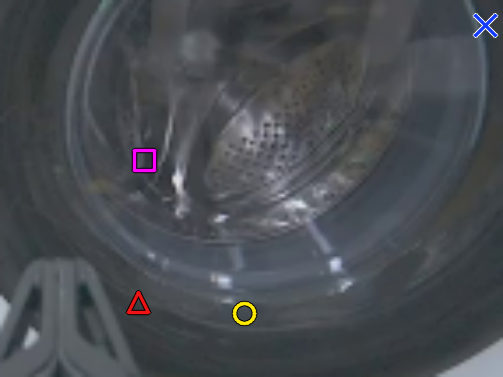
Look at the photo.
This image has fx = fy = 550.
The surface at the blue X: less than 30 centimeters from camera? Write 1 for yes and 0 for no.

0

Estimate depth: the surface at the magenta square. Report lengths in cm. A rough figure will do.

Approximately 48 centimeters.

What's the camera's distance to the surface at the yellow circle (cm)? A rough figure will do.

Approximately 48 centimeters.

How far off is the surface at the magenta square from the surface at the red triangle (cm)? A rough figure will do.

Approximately 12 centimeters.

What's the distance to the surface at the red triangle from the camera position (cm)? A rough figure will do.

Approximately 46 centimeters.

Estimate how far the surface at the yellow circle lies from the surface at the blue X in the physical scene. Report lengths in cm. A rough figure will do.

Approximately 27 centimeters.

